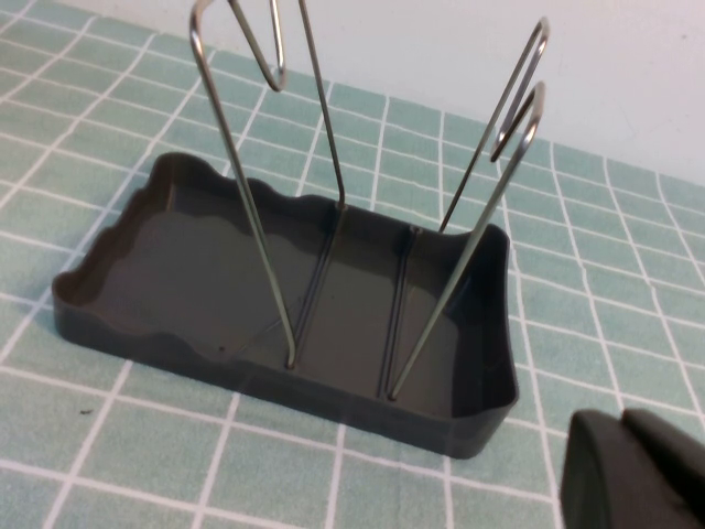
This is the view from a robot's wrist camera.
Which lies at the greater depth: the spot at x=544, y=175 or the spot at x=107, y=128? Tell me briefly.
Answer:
The spot at x=544, y=175 is further away.
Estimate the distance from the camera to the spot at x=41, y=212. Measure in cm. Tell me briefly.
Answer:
Looks like 40.2 cm.
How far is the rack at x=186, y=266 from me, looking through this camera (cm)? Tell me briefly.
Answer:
Around 40.4 cm.
